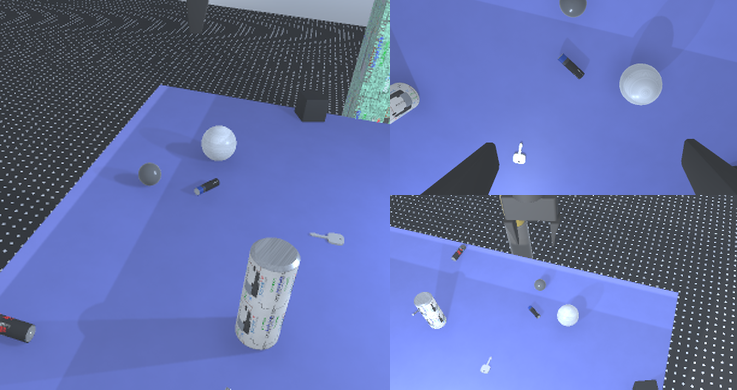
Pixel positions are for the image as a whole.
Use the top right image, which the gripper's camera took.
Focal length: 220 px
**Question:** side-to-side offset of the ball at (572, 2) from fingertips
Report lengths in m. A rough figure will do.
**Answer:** 0.02m to the left

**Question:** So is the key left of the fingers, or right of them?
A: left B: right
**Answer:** A: left

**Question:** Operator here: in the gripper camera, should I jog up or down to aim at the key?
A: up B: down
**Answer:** B: down

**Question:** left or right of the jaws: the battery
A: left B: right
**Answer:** A: left

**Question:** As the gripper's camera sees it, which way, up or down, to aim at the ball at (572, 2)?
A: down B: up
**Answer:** B: up

